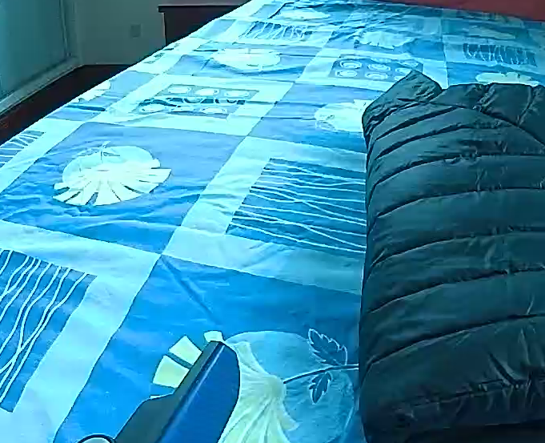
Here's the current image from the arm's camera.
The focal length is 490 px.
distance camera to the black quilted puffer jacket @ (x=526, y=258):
272 millimeters.
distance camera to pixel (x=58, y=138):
636 millimeters.
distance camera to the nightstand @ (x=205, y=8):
1803 millimeters.
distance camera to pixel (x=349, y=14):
1189 millimeters.
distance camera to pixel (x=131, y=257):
433 millimeters.
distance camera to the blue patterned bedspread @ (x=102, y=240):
453 millimeters.
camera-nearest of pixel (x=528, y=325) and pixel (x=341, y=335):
Pixel (x=528, y=325).
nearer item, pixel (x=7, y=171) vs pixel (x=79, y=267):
Pixel (x=79, y=267).
